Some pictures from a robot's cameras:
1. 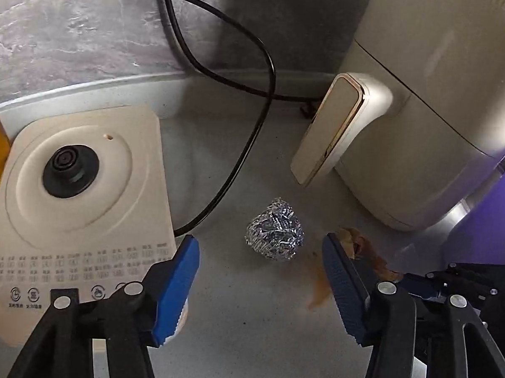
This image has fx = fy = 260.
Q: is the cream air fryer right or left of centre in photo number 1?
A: Right.
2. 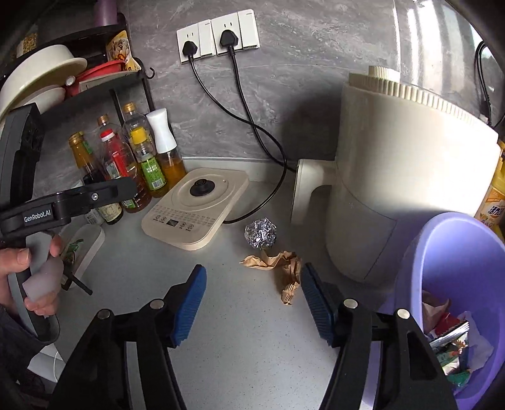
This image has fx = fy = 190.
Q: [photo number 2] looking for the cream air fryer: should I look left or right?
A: Right.
